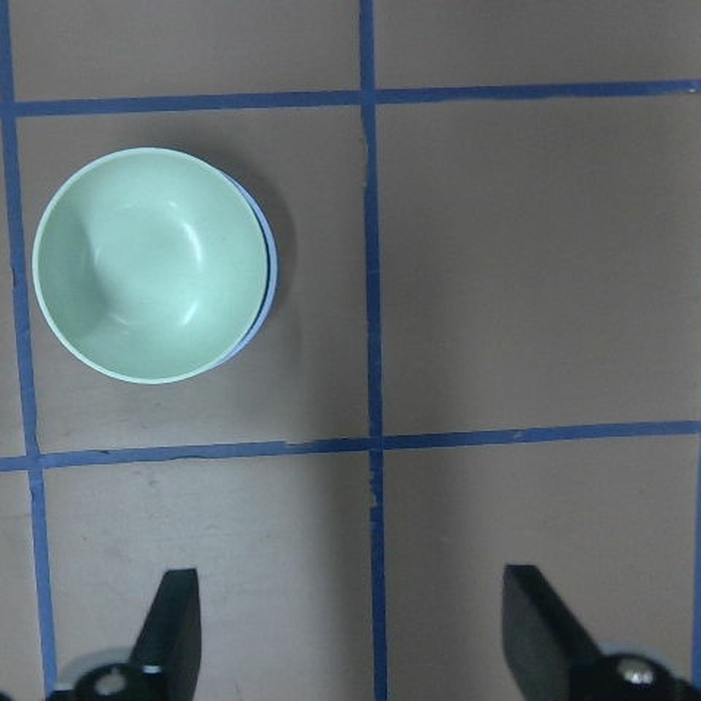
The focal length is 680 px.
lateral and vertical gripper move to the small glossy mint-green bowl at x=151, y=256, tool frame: Left 0.111 m; up 0.088 m.
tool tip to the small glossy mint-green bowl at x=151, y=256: 0.332 m.
